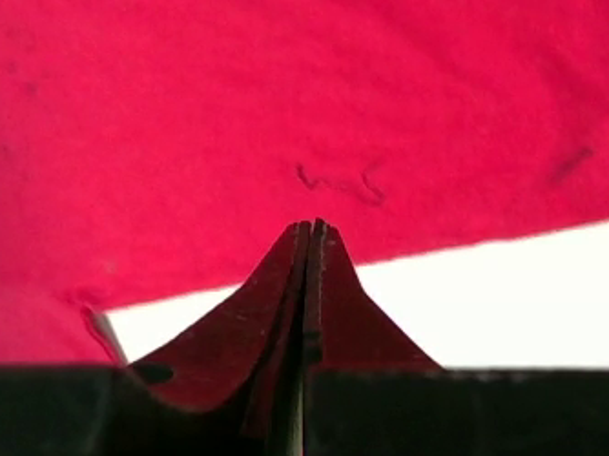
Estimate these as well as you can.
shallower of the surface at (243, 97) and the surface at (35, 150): the surface at (243, 97)
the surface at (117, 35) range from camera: 341 mm
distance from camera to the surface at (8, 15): 360 mm
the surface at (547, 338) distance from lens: 332 mm
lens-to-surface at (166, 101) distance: 348 mm
